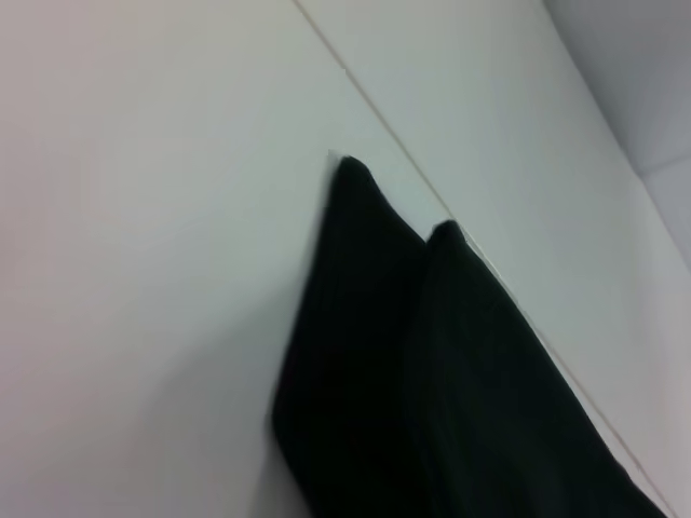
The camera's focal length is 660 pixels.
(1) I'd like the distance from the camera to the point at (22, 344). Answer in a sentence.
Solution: It's about 14.0 cm away.
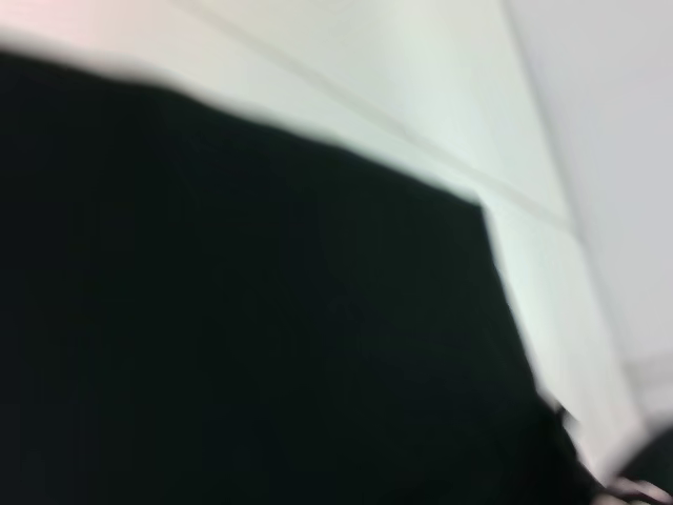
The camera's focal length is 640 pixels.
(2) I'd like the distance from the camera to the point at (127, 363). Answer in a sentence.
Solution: It's about 25.8 cm away.
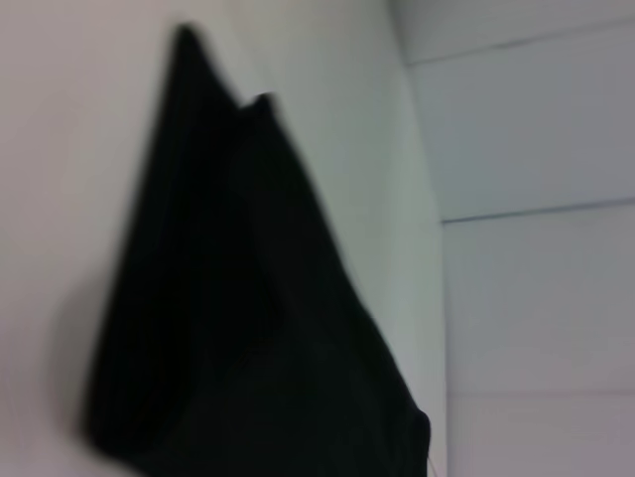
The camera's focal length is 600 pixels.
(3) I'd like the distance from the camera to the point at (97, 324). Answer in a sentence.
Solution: It's about 20.2 cm away.
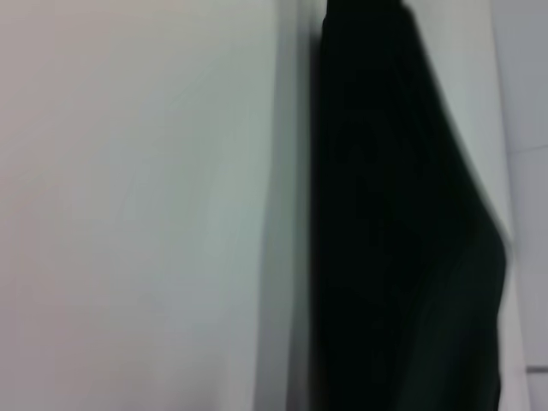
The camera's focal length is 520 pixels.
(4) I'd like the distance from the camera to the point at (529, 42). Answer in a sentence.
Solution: It's about 102.6 cm away.
